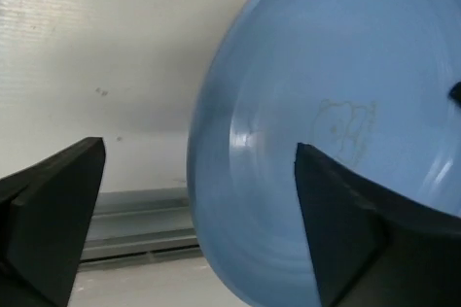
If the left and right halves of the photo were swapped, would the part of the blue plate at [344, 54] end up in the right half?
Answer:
No.
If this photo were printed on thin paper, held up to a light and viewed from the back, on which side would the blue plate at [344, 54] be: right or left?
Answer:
Left.
